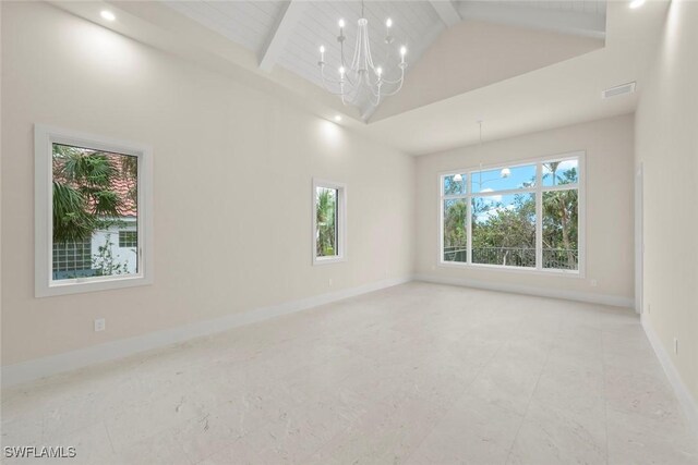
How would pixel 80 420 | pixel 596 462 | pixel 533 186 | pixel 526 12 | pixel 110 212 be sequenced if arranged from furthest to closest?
1. pixel 533 186
2. pixel 526 12
3. pixel 110 212
4. pixel 80 420
5. pixel 596 462

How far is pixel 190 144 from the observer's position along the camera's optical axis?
3.60 metres

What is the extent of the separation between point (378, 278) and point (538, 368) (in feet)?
13.0

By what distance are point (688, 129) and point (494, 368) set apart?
232 cm

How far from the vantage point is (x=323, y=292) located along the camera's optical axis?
5.26 metres

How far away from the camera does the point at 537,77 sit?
387 cm

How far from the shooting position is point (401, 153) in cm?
732

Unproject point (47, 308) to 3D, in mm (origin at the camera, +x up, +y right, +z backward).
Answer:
(-678, -2676, -2678)

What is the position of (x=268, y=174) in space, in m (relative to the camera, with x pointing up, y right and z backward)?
(0.85, -1.17, -4.42)

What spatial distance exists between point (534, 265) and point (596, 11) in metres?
4.31

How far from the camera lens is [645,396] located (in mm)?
2281

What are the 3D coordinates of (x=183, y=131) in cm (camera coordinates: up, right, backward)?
(119, -194, -355)

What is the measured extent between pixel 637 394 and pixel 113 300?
4672 mm

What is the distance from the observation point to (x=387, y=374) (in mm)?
2656

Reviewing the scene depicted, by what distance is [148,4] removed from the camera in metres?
2.97

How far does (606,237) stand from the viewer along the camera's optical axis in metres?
5.19

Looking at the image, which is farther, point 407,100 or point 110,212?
point 407,100

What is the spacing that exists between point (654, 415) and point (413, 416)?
1.64 metres

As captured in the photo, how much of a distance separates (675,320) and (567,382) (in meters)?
1.00

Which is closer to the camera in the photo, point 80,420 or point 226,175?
point 80,420

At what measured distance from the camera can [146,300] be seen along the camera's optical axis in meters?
3.25

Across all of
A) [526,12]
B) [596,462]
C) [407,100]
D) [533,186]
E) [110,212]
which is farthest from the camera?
[533,186]

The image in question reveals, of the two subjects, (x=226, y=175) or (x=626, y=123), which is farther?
(x=626, y=123)
